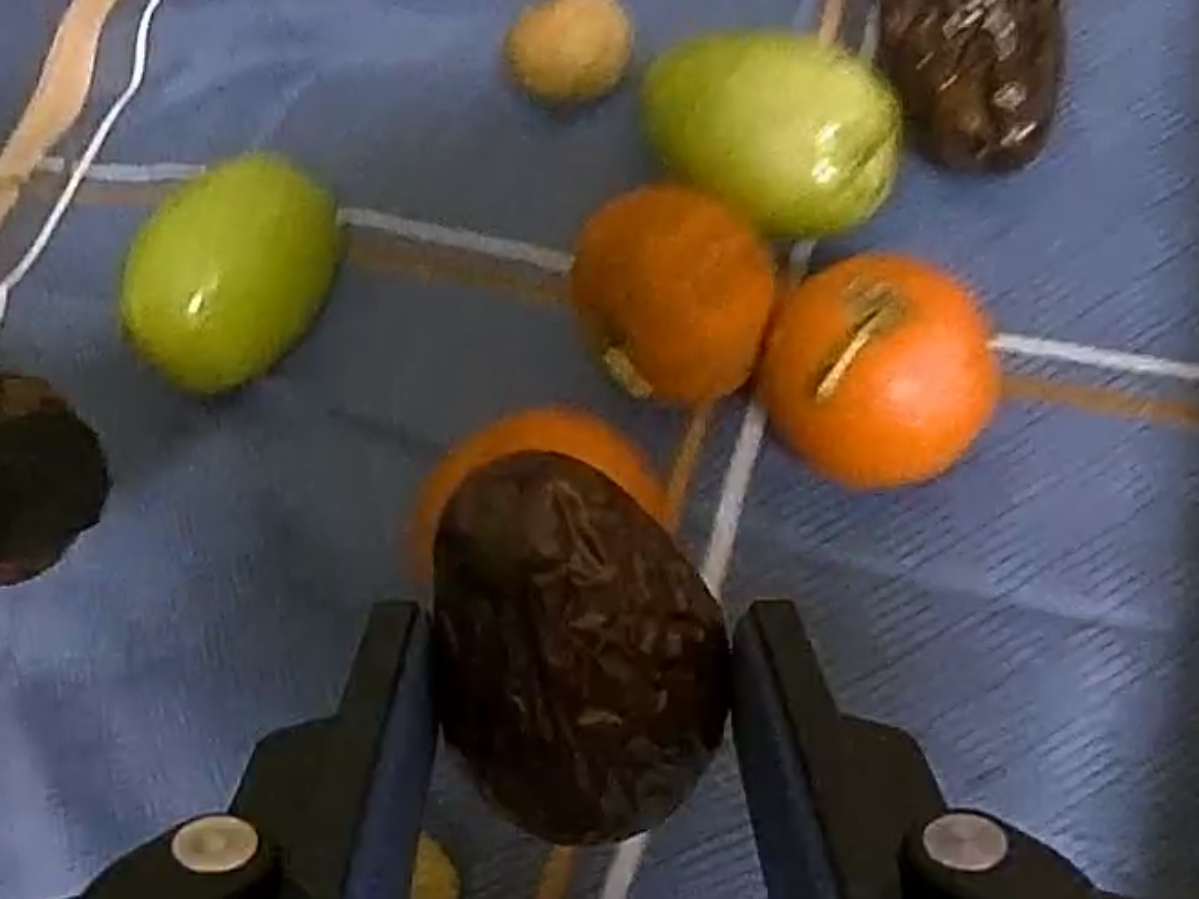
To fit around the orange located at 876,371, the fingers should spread 4 cm.
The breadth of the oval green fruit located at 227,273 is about 5 cm.
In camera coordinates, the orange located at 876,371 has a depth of 15 cm.
